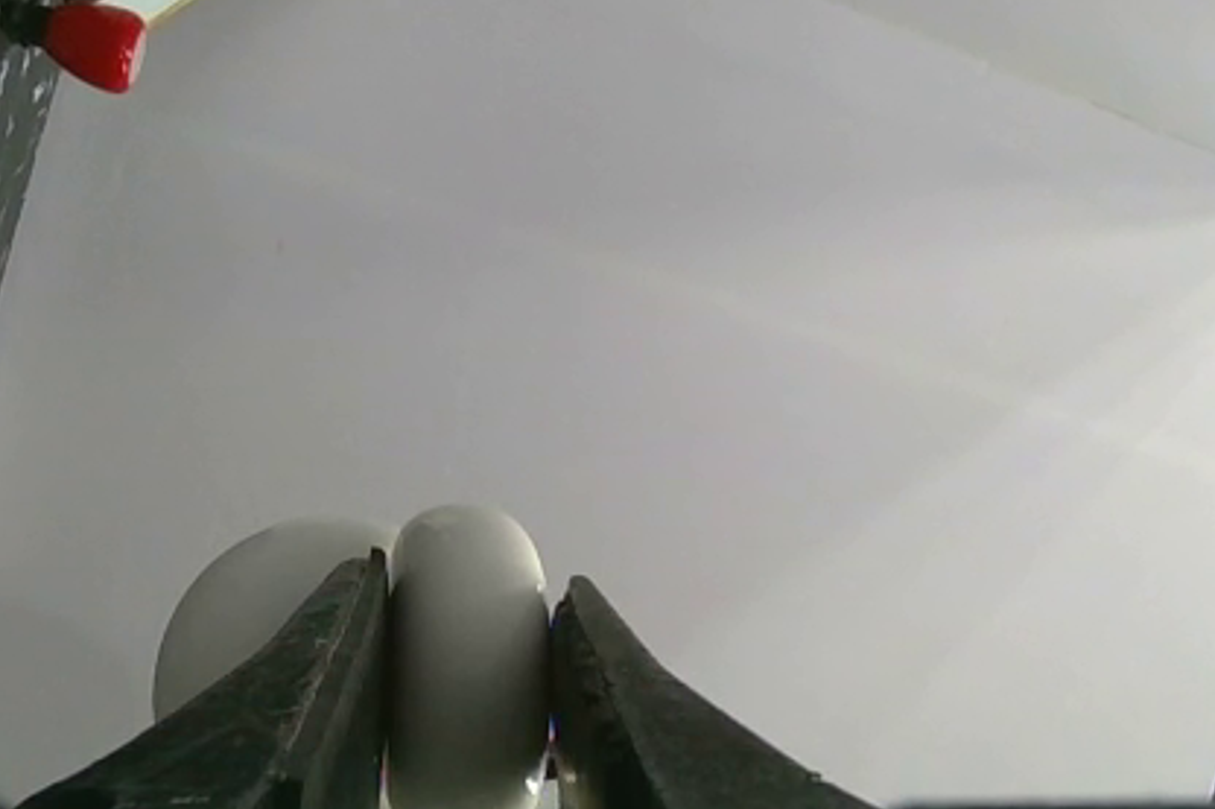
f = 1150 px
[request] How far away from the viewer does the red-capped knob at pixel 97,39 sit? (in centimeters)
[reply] About 47.4 cm from the camera.
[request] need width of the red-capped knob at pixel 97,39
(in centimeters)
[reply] Approximately 4.3 cm.
